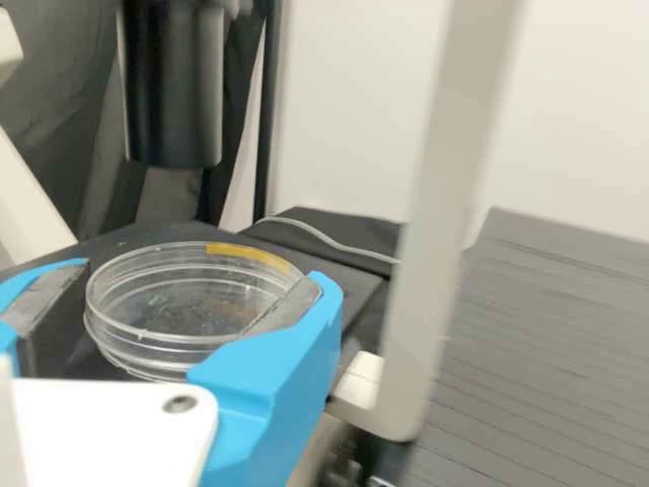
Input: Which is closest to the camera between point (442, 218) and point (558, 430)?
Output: Point (442, 218).
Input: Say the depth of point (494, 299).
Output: Approximately 362 mm.
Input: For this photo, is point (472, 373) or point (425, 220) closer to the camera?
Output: Point (425, 220).
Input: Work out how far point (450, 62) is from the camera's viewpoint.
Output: Approximately 149 mm.
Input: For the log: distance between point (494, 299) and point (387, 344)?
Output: Approximately 205 mm.
